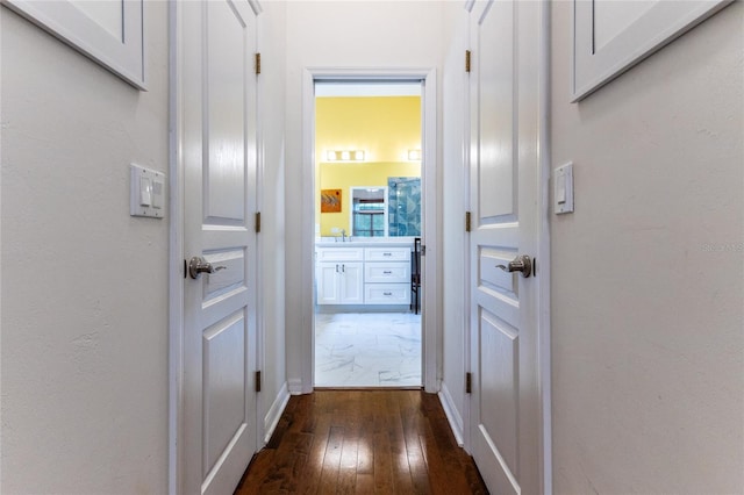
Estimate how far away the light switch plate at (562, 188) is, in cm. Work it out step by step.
Opposite edges: (563, 163), (563, 214)
Physical size ≈ 12.4 cm
Apparent size = 214 − 163 = 51 px
Focal length ≈ 370 px
Distance from the camera = focal length × physical size ÷ apparent size = 370 × 12.4 ÷ 51 = 90.0 cm
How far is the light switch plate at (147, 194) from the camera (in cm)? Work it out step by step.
Opposite edges: (147, 167), (147, 217)
Physical size ≈ 11.9 cm
Apparent size = 217 − 167 = 50 px
Distance from the camera = focal length × physical size ÷ apparent size = 370 × 11.9 ÷ 50 = 88.1 cm
